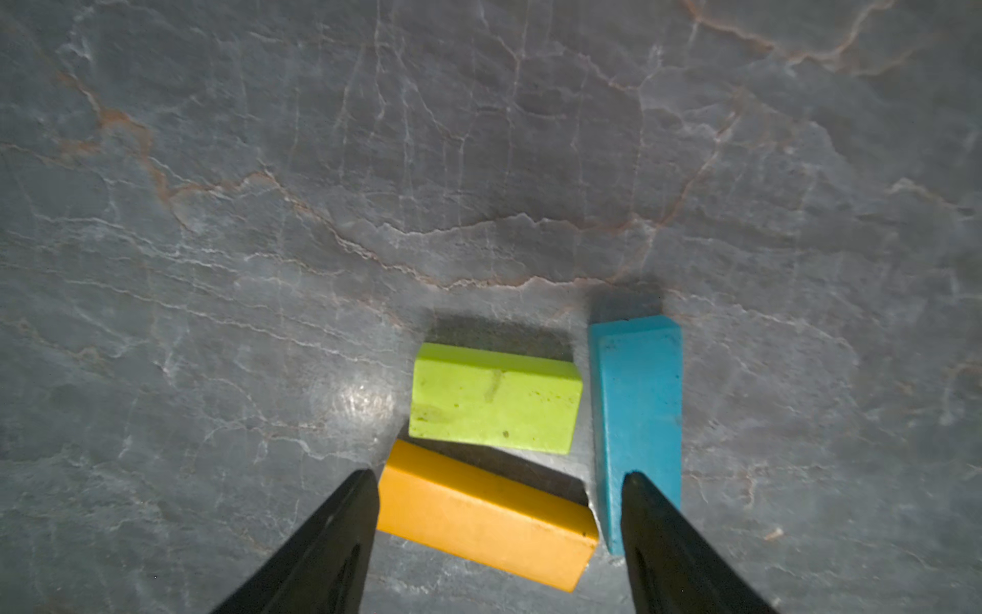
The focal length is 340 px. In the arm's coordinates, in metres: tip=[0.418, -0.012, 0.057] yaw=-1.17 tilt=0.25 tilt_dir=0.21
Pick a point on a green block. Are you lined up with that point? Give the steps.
Green block: at (486, 397)
Spot straight below the gripper: (490, 424)
Offset right in the image ~ -0.002 m
Offset up in the image ~ 0.010 m
Image right, in the arm's axes = (cos(yaw), sin(yaw)) = (cos(-1.17), sin(-1.17)) = (0.390, -0.921)
Image up, in the arm's axes = (-sin(yaw), cos(yaw)) = (0.921, 0.390)
Move = offset right * image right + offset up * image up = -0.002 * (0.390, -0.921) + 0.010 * (0.921, 0.390) = (0.008, 0.006) m
Target = tip + move = (0.418, -0.012) + (0.008, 0.006) = (0.426, -0.006) m
Distance to move = sqrt(0.008**2 + 0.006**2) = 0.010 m
Lined up (within 0.02 m)? 0.010 < 0.02, so yes
